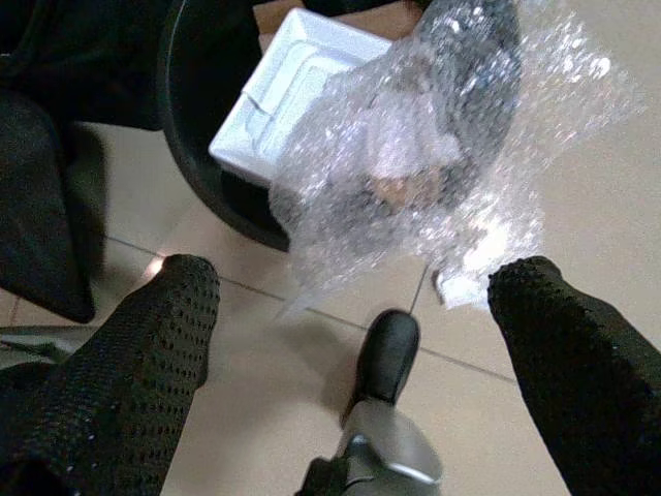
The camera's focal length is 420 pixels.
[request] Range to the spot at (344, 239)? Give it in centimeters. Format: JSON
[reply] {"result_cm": 23.6}
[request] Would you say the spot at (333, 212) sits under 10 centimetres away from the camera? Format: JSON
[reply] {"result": false}
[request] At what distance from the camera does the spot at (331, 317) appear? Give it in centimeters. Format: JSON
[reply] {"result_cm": 54.8}
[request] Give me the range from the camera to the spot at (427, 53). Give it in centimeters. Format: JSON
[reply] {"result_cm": 24.9}
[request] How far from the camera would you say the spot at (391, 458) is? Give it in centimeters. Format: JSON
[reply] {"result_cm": 26.0}
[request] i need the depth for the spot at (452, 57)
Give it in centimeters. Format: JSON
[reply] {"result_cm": 24.1}
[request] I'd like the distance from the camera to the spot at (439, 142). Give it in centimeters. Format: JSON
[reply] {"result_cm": 23.9}
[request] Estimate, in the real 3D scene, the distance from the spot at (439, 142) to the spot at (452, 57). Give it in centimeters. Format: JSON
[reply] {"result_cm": 5.1}
